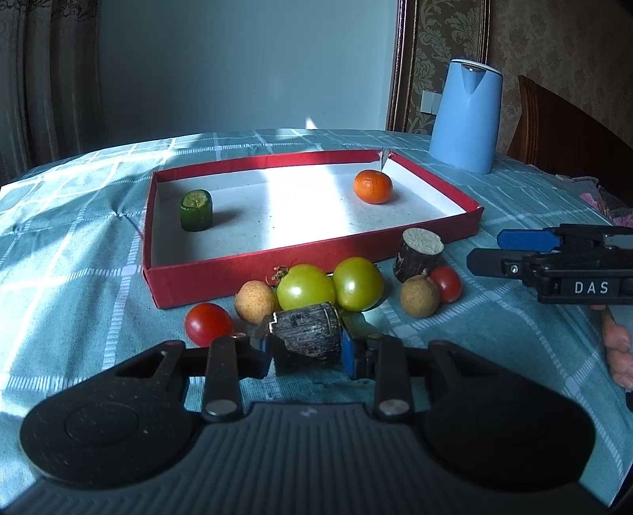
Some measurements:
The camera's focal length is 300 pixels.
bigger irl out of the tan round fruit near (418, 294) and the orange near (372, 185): the orange
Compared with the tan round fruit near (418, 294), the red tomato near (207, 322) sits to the left in the photo.
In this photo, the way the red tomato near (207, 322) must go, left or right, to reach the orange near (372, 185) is right.
